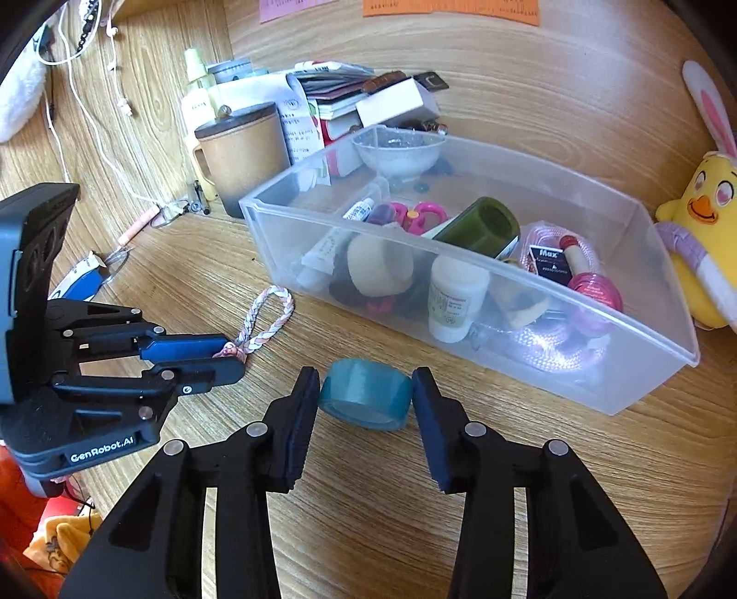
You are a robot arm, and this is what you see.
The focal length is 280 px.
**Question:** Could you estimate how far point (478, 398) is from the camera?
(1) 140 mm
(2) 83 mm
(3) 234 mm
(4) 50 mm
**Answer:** 1

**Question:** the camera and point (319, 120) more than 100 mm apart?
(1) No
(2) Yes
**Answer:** 2

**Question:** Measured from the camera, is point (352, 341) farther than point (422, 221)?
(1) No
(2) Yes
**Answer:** 1

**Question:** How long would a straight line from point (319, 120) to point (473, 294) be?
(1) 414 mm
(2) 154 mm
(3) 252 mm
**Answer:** 3

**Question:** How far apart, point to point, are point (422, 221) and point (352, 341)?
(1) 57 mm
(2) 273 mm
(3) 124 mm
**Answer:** 3

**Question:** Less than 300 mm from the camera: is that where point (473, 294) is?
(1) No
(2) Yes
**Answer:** 2

